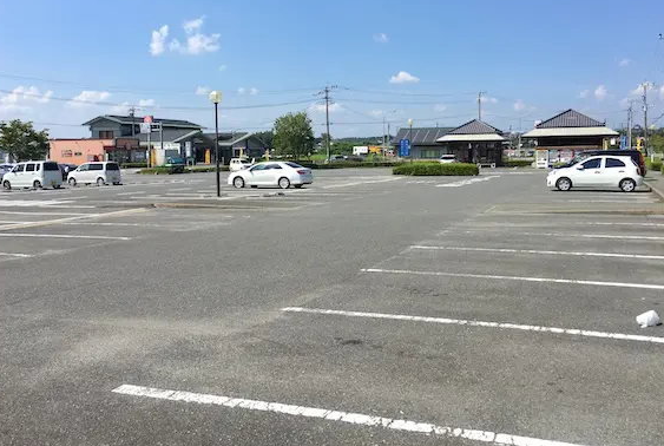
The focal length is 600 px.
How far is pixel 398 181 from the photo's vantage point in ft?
127

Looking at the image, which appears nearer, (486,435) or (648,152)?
(486,435)

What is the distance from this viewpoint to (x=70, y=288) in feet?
25.4

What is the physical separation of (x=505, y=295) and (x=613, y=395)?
9.59ft

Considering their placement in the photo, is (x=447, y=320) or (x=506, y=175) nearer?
(x=447, y=320)

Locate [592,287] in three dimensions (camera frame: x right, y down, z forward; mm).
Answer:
(3203, 790, 7250)

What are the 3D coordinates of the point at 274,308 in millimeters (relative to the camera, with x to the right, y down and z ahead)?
(-621, 920, 6420)

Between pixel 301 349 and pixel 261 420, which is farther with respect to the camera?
pixel 301 349

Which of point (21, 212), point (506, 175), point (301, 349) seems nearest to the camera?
point (301, 349)

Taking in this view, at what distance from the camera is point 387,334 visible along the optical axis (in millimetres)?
5456

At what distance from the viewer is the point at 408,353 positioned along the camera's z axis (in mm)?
4941

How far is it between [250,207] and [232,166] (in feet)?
133

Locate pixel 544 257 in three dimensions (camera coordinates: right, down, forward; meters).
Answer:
(3.37, 0.55, 9.37)

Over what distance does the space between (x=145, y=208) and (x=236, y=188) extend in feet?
37.5

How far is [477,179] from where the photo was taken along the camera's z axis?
127 ft

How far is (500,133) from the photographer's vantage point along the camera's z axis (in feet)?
225

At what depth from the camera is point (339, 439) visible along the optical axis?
3444 mm

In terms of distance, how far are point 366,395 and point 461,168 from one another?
42934 mm

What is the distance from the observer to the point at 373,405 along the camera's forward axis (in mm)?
3910

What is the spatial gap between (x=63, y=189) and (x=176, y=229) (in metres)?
25.6

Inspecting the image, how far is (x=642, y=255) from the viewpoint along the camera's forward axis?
9.48 meters

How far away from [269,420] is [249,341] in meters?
1.63

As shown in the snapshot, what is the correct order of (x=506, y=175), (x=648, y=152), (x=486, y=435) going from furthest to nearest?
(x=648, y=152)
(x=506, y=175)
(x=486, y=435)
